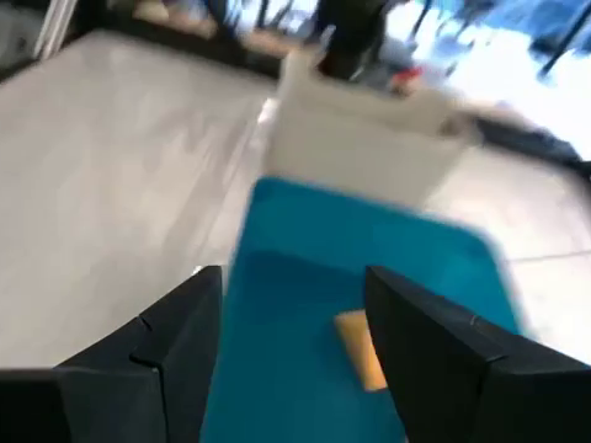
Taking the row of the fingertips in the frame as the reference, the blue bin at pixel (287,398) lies below it.
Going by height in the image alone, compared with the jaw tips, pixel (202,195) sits higher.
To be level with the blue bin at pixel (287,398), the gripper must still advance 97 mm.
